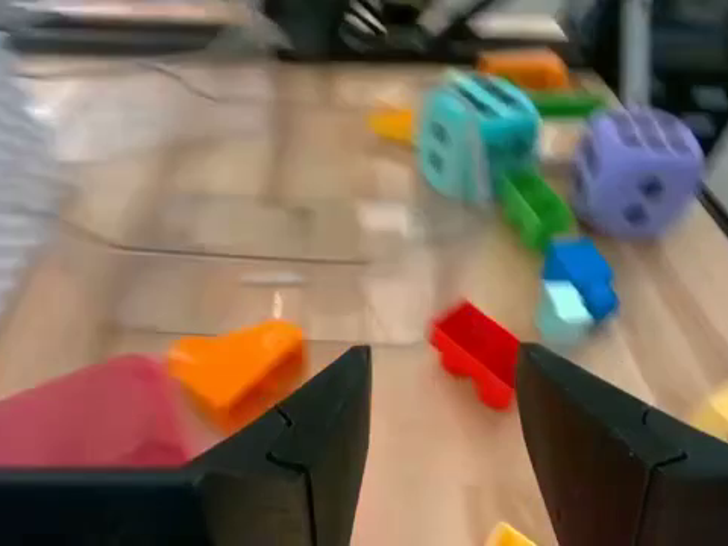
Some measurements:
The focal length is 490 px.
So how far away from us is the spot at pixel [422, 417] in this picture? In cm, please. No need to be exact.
29 cm.
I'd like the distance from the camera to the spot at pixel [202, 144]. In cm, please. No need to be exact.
48 cm.
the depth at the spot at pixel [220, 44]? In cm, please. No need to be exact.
62 cm.
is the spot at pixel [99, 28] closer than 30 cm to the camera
No.
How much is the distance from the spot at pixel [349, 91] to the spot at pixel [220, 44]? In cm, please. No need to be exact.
18 cm.
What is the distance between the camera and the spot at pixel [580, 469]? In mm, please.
72 mm.
